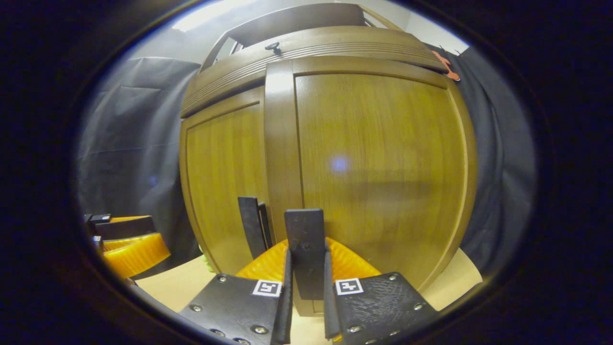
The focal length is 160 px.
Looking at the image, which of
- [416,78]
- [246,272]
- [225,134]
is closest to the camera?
[246,272]

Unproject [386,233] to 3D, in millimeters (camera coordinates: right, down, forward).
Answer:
(91, 75, 151)

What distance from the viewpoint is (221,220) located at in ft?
0.722

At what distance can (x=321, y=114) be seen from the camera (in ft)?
0.489

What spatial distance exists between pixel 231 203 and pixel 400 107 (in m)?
0.267

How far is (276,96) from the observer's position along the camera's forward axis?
152mm

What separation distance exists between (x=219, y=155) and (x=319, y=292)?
241mm

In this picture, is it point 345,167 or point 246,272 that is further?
point 345,167

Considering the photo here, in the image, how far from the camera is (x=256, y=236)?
6.44 inches

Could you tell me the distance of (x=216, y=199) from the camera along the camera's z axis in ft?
0.712

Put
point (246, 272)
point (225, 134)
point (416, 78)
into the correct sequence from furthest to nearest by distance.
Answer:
point (225, 134) → point (416, 78) → point (246, 272)

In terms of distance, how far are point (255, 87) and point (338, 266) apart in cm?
26.6

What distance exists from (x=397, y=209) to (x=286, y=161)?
0.135 m

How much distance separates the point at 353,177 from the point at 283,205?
0.080m

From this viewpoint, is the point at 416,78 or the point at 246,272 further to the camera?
the point at 416,78

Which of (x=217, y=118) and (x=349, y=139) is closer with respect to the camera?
(x=349, y=139)

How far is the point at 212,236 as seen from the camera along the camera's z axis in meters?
0.235

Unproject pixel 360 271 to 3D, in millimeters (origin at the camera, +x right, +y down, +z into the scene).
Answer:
(37, 74, 83)

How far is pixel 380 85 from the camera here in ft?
0.438

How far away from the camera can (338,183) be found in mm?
153

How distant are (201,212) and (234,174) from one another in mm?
130

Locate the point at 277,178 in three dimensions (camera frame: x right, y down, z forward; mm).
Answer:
(-32, 3, 159)

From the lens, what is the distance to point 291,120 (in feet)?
0.501
